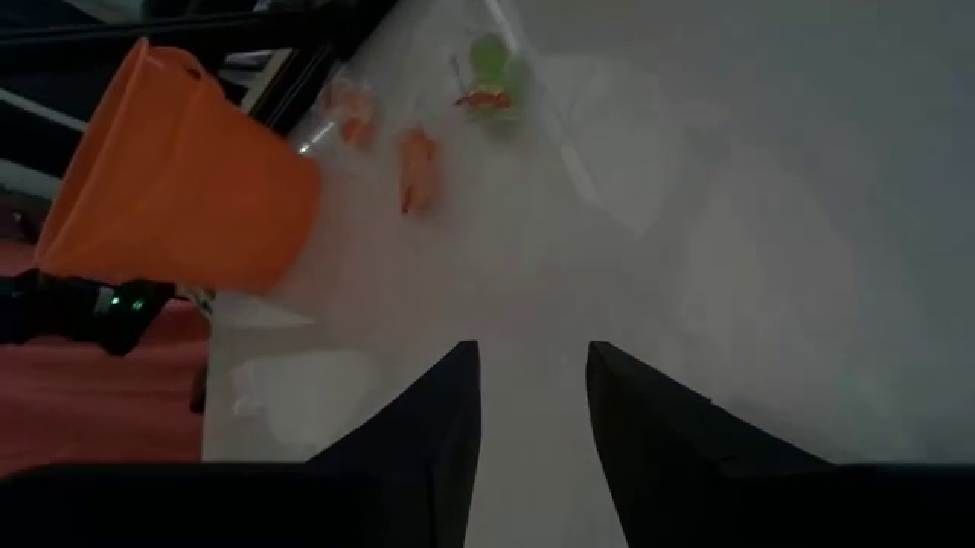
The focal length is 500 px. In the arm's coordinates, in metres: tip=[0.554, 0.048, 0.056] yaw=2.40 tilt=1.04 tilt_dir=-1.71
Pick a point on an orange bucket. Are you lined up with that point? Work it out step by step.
Orange bucket: pixel (185, 207)
Spot straight below the gripper: (658, 397)
Error right in the image ≈ -0.215 m
Error up in the image ≈ 0.118 m
Image right, in the arm's axes = (cos(yaw), sin(yaw)) = (cos(2.40), sin(2.40)) = (-0.737, 0.675)
Image up, in the arm's axes = (-sin(yaw), cos(yaw)) = (-0.675, -0.737)
Move = error right × image right + error up × image up = -0.215 × (-0.737, 0.675) + 0.118 × (-0.675, -0.737) = (0.079, -0.232) m
Goal = tip + move = (0.554, 0.048) + (0.079, -0.232) = (0.633, -0.184) m
Length of the move = √(0.079² + (-0.232)²) = 0.245 m
Lined up (within 0.02 m)? 0.245 ≥ 0.02, so no
